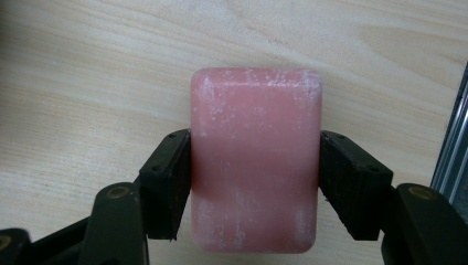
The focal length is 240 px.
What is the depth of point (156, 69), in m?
0.119
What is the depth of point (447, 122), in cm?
12.3
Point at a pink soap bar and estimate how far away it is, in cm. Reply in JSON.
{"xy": [257, 104], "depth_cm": 7.7}
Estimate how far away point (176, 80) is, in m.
0.119
